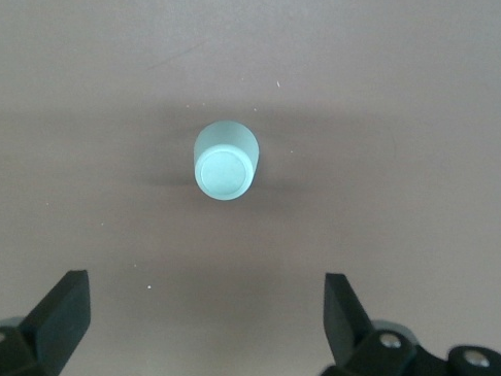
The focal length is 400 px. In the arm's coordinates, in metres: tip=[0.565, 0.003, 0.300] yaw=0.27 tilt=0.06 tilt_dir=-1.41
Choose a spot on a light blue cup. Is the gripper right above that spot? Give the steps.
Light blue cup: at (227, 150)
Spot straight below the gripper: (225, 159)
Offset right in the image: about 0.002 m
Offset up in the image: about 0.008 m
Image right, in the arm's axes = (cos(yaw), sin(yaw)) = (cos(0.27), sin(0.27)) = (0.964, 0.267)
Image up, in the arm's axes = (-sin(yaw), cos(yaw)) = (-0.267, 0.964)
Move = offset right * image right + offset up * image up = 0.002 * (0.964, 0.267) + 0.008 * (-0.267, 0.964) = (0.000, 0.008) m
New position = tip + move = (0.565, 0.003) + (0.000, 0.008) = (0.565, 0.011) m
Length of the move = sqrt(0.000^2 + 0.008^2) = 0.008 m
Lined up (within 0.02 m)? 0.008 < 0.02, so yes
